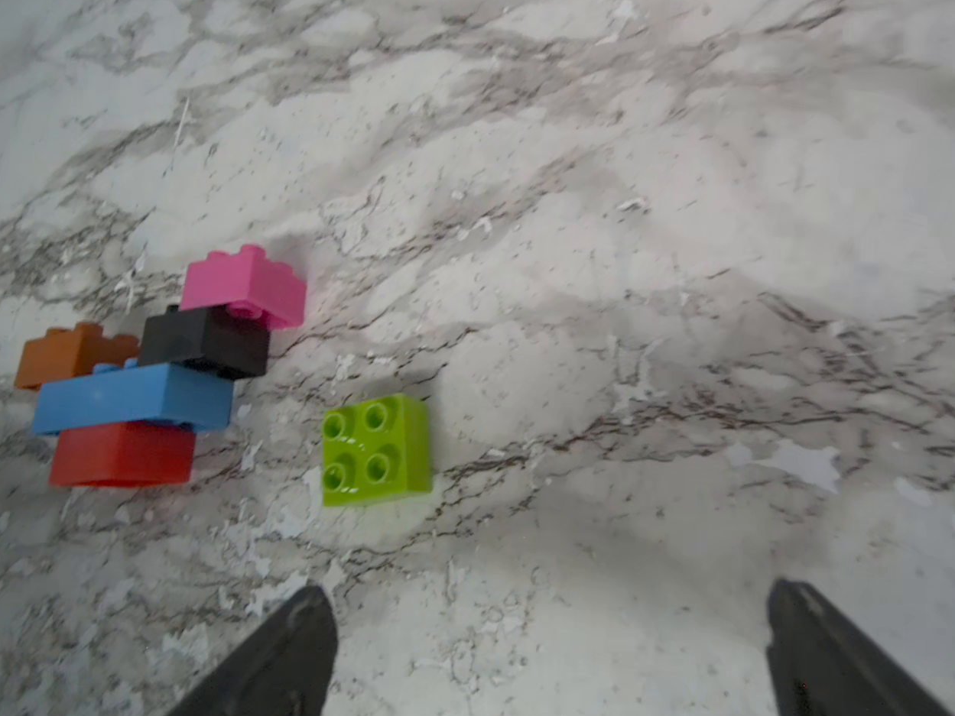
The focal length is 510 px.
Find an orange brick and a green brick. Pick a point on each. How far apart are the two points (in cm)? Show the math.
Orange brick: at (59, 355), depth: about 20.8 cm
Green brick: at (375, 435), depth: about 17.6 cm
Difference across the image: about 14.1 cm
Depth difference = 20.8 - 17.6 = 3.2 cm
Straight-line distance = sqrt(difference across the image^2 + depth difference^2) = sqrt(14.1^2 + 3.2^2) = 14.5 cm
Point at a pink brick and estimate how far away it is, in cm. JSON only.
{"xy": [242, 282], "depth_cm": 19.7}
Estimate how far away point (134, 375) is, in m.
0.19
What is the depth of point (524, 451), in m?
0.18
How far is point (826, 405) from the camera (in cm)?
16.4
